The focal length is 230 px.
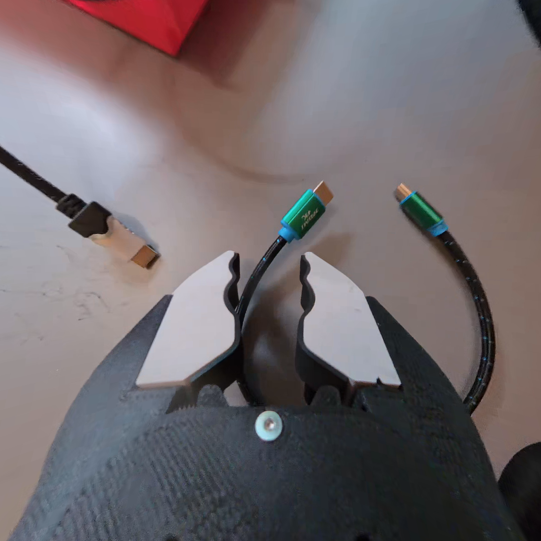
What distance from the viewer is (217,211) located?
6.41 inches

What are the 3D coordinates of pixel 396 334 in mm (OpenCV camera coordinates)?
(43, 22, 77)

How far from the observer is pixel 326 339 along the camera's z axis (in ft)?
0.24

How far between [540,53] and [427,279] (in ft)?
0.67

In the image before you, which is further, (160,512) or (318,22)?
(318,22)

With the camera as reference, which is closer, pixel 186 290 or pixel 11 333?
pixel 186 290

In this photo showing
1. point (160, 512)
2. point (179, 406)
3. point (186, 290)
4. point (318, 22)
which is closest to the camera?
point (160, 512)

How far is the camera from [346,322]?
8.1 centimetres

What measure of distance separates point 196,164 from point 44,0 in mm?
161

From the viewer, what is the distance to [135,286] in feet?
0.52

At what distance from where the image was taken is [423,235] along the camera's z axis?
0.17 meters

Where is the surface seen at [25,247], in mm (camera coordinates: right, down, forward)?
(-167, -16, 155)

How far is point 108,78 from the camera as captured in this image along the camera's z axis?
164 mm

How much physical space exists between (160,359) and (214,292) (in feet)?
0.11

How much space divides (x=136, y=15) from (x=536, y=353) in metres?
0.36

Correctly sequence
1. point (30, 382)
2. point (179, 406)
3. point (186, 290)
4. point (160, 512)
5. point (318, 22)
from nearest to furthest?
point (160, 512) < point (179, 406) < point (186, 290) < point (30, 382) < point (318, 22)

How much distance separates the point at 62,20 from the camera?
16.4cm

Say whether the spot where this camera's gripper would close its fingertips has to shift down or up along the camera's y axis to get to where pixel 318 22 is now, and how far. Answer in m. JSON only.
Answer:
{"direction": "up", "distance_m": 0.181}

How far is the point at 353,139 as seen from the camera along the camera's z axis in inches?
6.70

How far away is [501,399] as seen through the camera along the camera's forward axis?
0.16m

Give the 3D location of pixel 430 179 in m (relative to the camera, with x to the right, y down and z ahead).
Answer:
(0.121, -0.069, 0.171)

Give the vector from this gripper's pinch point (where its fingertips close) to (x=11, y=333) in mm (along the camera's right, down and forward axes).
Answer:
(-172, 51, 7)

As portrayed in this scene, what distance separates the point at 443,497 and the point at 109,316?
182 millimetres

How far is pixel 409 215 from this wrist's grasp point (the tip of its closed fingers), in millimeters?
111

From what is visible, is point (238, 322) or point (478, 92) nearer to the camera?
point (238, 322)

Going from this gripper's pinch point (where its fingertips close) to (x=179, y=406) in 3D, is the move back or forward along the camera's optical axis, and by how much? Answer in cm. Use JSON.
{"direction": "back", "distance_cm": 8.2}

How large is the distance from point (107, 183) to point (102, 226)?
0.05 meters
